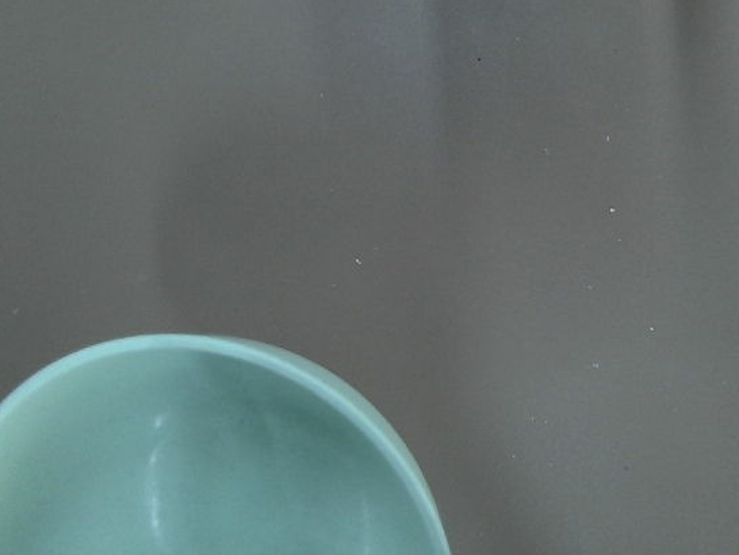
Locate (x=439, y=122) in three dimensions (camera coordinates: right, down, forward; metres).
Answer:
(0.037, -0.082, 0.331)

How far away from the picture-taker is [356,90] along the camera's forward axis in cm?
33.7

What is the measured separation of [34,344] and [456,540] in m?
0.26

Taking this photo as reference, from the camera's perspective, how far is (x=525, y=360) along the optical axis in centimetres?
32.8

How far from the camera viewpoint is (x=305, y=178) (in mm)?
343

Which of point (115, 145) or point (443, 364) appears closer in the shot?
point (443, 364)

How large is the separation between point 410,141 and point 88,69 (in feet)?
0.61

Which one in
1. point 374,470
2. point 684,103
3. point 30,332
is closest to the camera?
point 374,470

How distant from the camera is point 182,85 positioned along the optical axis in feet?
1.15

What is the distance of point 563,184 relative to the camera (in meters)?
0.32

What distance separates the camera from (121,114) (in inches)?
14.05

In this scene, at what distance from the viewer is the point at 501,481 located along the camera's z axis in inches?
13.05

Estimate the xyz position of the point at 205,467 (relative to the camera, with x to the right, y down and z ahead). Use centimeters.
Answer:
(-5.3, 6.2, 20.6)

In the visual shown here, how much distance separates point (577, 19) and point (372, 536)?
0.881 ft

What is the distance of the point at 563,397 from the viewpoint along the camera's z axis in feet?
1.07

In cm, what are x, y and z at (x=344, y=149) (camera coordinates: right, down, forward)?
(-1.3, -6.9, 33.9)

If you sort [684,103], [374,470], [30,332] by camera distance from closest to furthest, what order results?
[374,470] < [684,103] < [30,332]

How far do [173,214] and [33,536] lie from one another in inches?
7.80

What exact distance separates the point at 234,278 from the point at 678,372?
24.2 centimetres

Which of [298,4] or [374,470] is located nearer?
[374,470]

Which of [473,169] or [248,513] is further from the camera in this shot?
[473,169]

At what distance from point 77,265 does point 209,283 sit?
78mm

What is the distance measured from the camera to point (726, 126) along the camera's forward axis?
1.015ft
